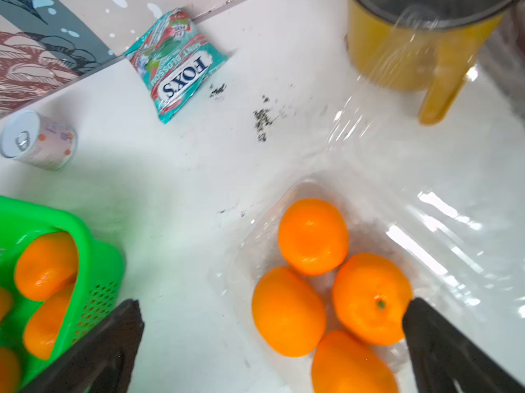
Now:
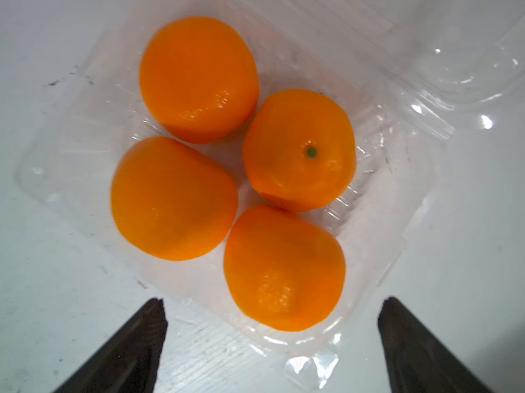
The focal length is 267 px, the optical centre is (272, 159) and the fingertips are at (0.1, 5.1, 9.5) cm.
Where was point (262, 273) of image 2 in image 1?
[338, 384]
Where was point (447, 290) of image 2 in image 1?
out of view
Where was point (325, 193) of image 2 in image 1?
[388, 337]
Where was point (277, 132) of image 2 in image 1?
[358, 283]
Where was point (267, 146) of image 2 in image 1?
[350, 291]
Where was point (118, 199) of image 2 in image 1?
[257, 305]
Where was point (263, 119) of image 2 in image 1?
[349, 270]
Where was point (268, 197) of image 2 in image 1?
[347, 328]
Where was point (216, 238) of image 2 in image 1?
[311, 347]
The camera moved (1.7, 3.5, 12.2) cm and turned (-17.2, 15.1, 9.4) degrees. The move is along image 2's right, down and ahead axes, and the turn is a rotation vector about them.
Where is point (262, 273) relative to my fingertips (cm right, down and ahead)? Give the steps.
In image 1: (338, 384)
Lens distortion: small
Without the rotation = (338, 384) rotated by (17.2, -15.1, -9.4) degrees = (284, 261)
Parallax in x = 284 - 262 = 22 px
Pixels from centre = 284 - 272 = 12 px
Depth = (focal length * move right - pixels from centre * move ahead) / parallax = (267 * 1.7 - 12 * 12.2) / 22 = (453.9 - 146.4) / 22 = 307.5 / 22 = 14.0 cm
Right of the camera: about -0.5 cm
Down from the camera: about 5.6 cm
From the fingertips = (right, down, depth) - fingertips = (-0.5, 5.6, 14.0) - (0.1, 5.1, 9.5) = (-0.6, 0.5, 4.5) cm
Would closing now pinch that exact spot? no
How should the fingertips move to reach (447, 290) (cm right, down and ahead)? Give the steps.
In image 1: out of view, so can't triangulate
Depth by eye: about 21.1 cm
Right of the camera: about 13.9 cm
Down from the camera: about 9.7 cm
From the fingertips = (right, down, depth) - fingertips = (13.9, 9.7, 21.1) - (0.1, 5.1, 9.5) = (13.8, 4.6, 11.6) cm
Would closing now pinch that exact spot? no
